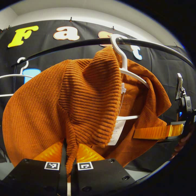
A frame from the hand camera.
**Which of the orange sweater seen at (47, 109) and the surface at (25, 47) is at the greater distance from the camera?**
the surface at (25, 47)

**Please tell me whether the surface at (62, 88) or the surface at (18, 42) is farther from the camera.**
the surface at (18, 42)

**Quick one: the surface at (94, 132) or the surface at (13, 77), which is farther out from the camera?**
the surface at (13, 77)

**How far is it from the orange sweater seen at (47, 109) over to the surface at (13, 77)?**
0.433 m

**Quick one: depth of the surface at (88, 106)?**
0.103 m

